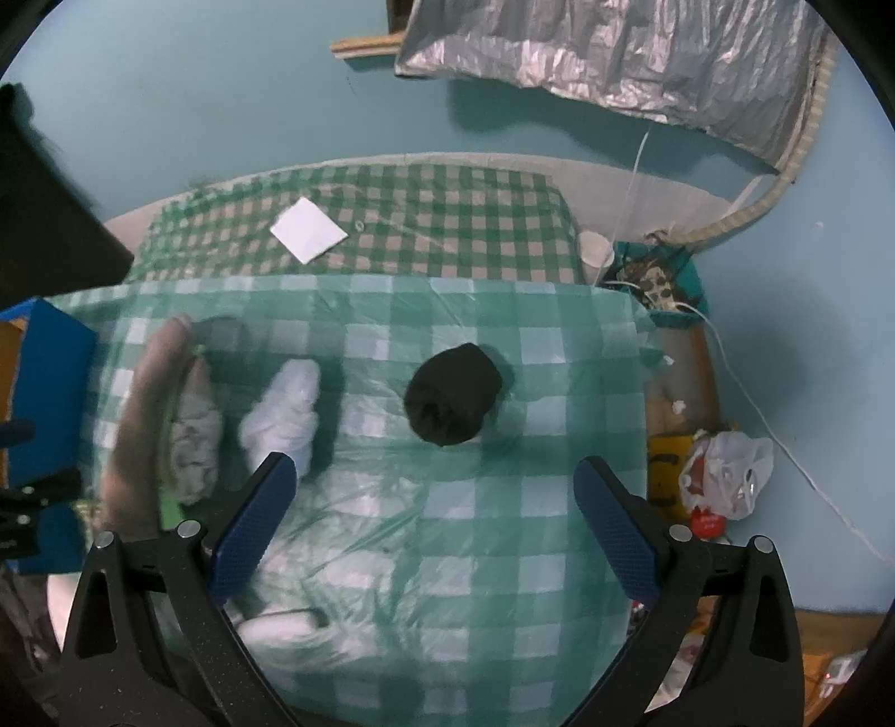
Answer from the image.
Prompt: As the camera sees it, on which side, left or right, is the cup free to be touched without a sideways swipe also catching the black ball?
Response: right

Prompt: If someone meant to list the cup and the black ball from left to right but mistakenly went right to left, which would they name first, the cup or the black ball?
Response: the cup

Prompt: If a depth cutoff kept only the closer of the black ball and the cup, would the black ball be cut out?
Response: no

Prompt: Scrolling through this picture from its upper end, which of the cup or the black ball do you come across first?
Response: the cup

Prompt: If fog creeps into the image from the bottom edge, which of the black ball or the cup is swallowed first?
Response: the black ball

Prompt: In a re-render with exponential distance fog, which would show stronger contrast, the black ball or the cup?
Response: the black ball

